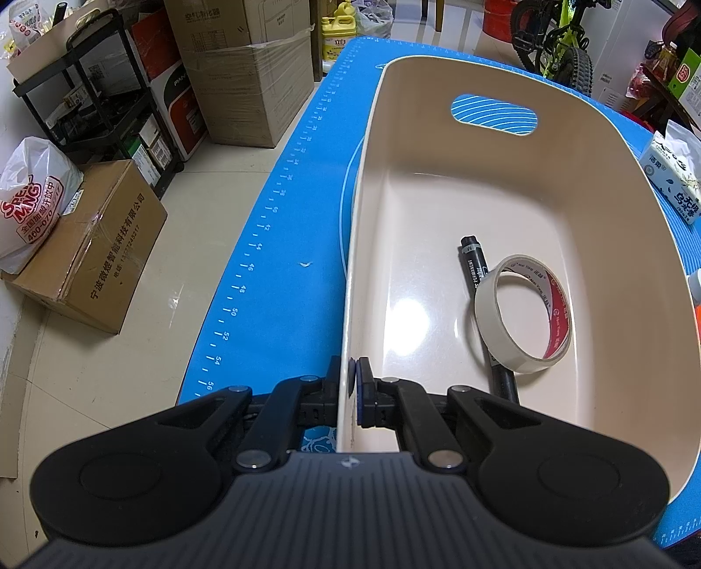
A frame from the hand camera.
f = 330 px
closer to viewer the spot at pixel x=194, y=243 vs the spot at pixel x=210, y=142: spot at pixel x=194, y=243
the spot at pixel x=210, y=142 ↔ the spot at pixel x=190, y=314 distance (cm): 63.1
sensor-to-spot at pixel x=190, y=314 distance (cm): 71.3
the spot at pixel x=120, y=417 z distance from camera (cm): 59.5
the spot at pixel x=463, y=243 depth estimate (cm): 25.3
